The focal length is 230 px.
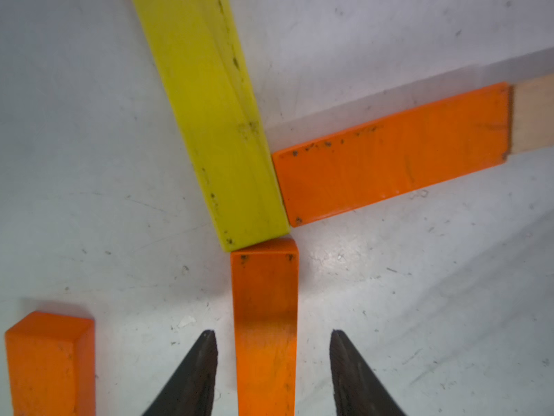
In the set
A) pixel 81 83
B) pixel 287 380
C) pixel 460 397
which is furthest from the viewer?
pixel 460 397

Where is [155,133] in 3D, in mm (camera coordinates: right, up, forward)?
(-49, 28, 92)

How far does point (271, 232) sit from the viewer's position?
9.2 centimetres

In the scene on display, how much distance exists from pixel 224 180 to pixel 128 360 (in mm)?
107

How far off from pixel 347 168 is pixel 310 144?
0.64 inches

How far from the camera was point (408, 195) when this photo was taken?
107mm

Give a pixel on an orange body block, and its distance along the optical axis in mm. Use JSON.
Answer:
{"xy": [393, 151], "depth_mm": 88}

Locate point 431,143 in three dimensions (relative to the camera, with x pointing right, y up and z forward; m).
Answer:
(0.057, 0.022, 0.088)

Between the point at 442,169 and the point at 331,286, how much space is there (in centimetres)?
6.7

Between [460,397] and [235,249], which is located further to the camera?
[460,397]

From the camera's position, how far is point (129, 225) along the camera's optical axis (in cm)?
10.0

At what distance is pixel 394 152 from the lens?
8.8 cm

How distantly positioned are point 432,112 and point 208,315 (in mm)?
125

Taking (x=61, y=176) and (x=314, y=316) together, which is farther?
(x=314, y=316)

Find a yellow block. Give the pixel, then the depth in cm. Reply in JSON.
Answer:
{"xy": [223, 125], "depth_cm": 8.0}

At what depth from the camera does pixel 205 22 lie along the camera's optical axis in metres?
0.07

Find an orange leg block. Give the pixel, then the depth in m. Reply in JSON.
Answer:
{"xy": [265, 288], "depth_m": 0.098}

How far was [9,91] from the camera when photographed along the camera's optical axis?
0.273 feet

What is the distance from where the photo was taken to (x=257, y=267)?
95 mm

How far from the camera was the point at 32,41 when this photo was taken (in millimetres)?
80
